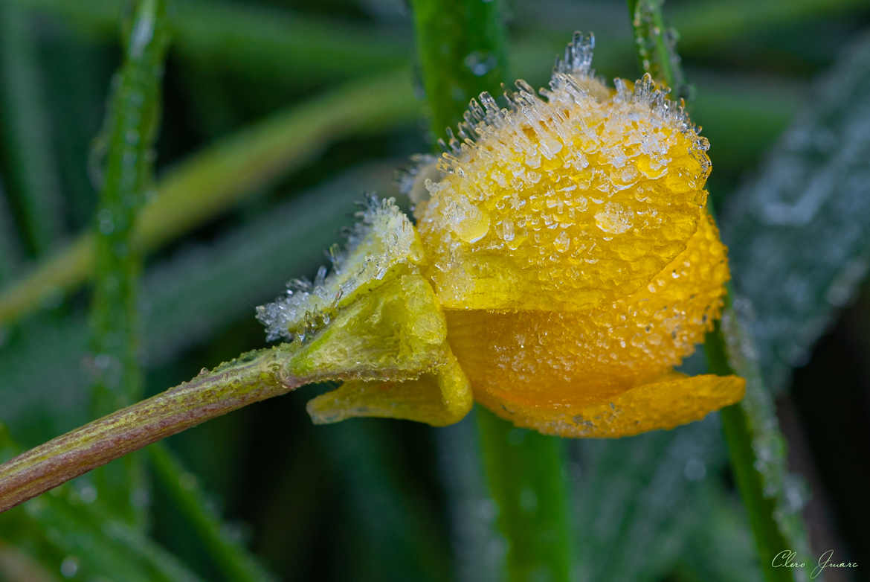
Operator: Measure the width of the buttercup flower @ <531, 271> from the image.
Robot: Approximately 0.4 in
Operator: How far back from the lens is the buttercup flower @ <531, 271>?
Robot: Approximately 1.6 in
